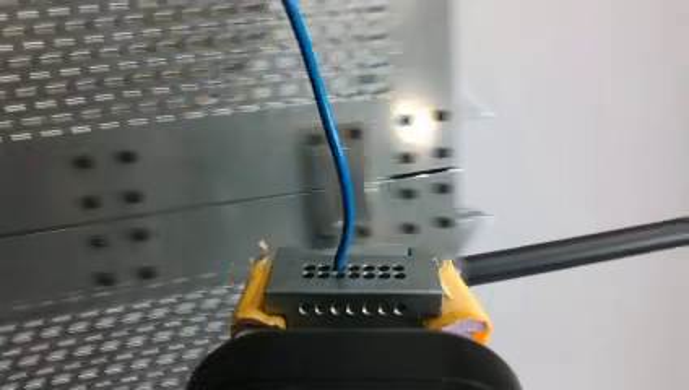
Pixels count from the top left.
Which of these is closer to the viewer: the point at 671,330 or the point at 233,25?
The nearer to the camera, of the point at 671,330 and the point at 233,25, is the point at 233,25.
how far apart the point at 190,160 and the point at 641,156
The direct distance between the point at 190,160 and the point at 641,156 works out to 403 millimeters.
How far is the point at 233,25 from the point at 671,330?
The point at 233,25 and the point at 671,330 sit about 521 millimeters from each other.
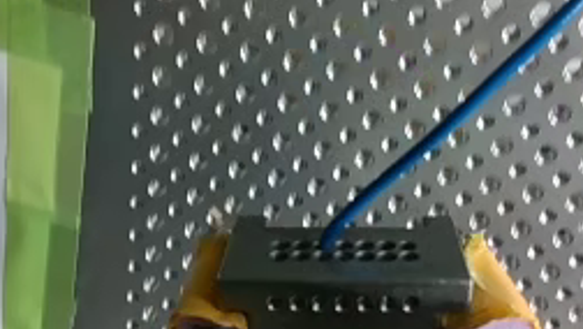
Which of these is closer to the viewer: the dark connector @ 345,265 or the point at 121,214?
The nearer to the camera, of the dark connector @ 345,265 and the point at 121,214, is the dark connector @ 345,265.
how far apart the dark connector @ 345,265 and the point at 561,221
The direct distance between the dark connector @ 345,265 and the point at 561,221 works out to 238 millimeters.
How far is the point at 193,75 from the point at 313,184?
The point at 193,75 and the point at 313,184 sit about 77 millimeters from each other.
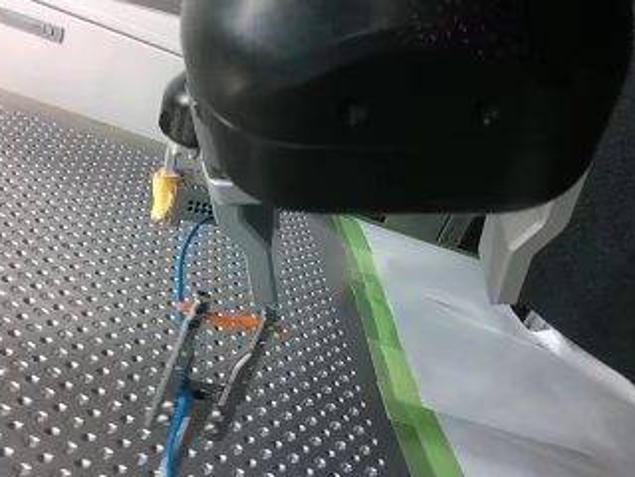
Which of these is closer to the viewer: the orange-tipped clip @ 225,320 or the point at 82,32?
The nearer to the camera, of the orange-tipped clip @ 225,320 and the point at 82,32, is the orange-tipped clip @ 225,320.
how far apart the white cloth @ 526,396 and the point at 155,52
The direct distance between the white cloth @ 526,396 and the point at 155,52 works out to 962 millimeters.
How far is the point at 82,32 from the orange-tipped clip @ 225,320?
The point at 82,32 and the orange-tipped clip @ 225,320 sit about 1136 millimeters from each other.
